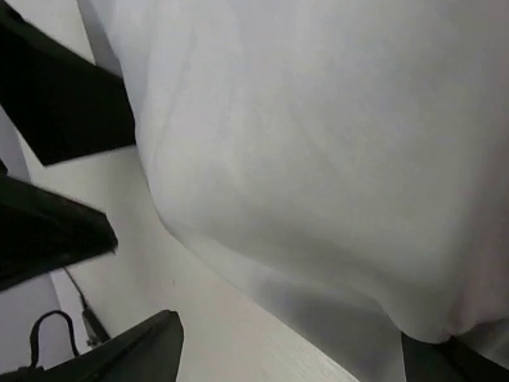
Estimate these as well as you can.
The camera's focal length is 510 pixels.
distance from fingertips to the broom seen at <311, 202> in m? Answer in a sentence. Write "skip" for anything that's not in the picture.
skip

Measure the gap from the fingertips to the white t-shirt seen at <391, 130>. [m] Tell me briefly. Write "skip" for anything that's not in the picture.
About 0.070 meters straight-line.

